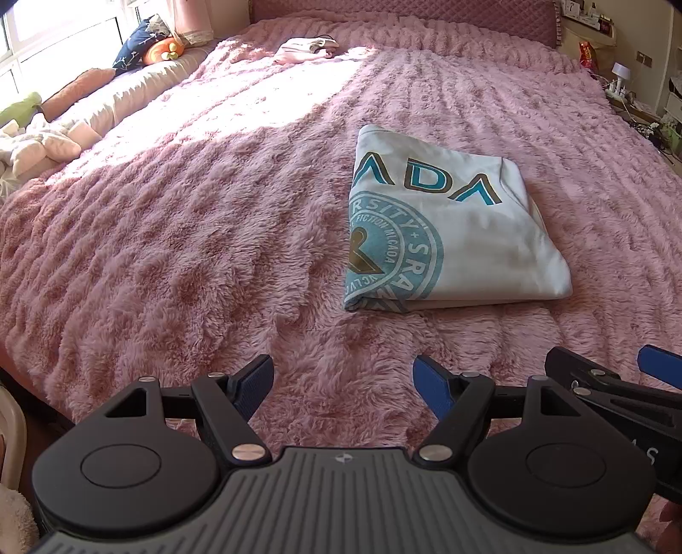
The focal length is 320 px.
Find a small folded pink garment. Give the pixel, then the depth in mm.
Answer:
[305,49], 1128 mm

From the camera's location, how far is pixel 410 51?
119.0cm

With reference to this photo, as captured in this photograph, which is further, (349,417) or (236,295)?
(236,295)

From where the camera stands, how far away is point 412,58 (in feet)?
3.56

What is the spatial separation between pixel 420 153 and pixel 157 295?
43.9 centimetres

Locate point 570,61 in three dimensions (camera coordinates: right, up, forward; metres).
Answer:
(1.208, 1.180, 1.016)

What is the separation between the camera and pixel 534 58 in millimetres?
1081

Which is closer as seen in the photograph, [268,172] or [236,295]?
[236,295]

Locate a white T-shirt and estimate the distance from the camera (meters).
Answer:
[473, 238], 0.328 meters

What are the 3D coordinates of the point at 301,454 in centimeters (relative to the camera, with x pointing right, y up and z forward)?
(-0.8, -3.6, 6.0)

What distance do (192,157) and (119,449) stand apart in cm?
64.2

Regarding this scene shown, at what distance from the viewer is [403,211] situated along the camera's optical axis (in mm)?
365

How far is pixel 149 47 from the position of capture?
3.590 feet

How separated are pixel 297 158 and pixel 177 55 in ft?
4.49

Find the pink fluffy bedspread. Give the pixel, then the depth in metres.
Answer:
[192, 238], 0.408 metres

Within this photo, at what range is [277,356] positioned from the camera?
0.952ft

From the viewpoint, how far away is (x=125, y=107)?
2.947ft

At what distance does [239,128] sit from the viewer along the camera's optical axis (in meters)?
0.62

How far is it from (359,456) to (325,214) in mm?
378

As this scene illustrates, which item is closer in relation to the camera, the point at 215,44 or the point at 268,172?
the point at 268,172
